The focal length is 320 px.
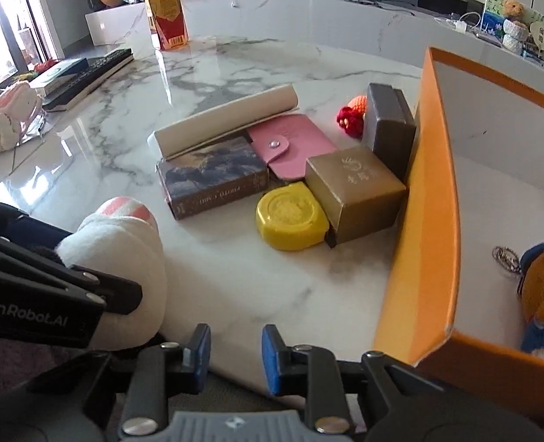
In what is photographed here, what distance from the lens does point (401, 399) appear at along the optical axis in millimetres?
61

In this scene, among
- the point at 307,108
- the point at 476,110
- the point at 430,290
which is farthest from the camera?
the point at 307,108

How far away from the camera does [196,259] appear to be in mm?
250

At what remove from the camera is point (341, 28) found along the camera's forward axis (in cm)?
152.3

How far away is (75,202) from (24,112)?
0.25 meters

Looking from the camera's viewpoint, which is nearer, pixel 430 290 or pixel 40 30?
pixel 430 290

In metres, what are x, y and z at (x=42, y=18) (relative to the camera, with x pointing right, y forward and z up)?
(-1.754, 1.770, 1.733)

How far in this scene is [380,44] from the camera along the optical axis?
4.931 feet

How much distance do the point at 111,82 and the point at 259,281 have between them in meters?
0.49

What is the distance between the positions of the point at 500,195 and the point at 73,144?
20.74 inches

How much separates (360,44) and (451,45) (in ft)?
1.64

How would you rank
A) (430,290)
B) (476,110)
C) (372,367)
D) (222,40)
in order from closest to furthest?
(372,367) → (430,290) → (476,110) → (222,40)

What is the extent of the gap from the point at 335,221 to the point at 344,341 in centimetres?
8.6

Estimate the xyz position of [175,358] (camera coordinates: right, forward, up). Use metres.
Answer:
(-0.028, 0.086, -0.040)

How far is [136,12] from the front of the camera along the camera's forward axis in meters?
1.85

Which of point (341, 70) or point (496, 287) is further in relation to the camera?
point (341, 70)

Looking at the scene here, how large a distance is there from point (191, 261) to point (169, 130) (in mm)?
128

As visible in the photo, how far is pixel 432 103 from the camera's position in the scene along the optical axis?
7.84 inches

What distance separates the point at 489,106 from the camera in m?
0.28

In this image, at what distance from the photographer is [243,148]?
0.30 metres

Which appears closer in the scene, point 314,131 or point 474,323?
point 474,323

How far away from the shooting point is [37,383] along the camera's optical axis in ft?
0.18

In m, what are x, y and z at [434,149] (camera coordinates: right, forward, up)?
(0.096, 0.174, 0.044)
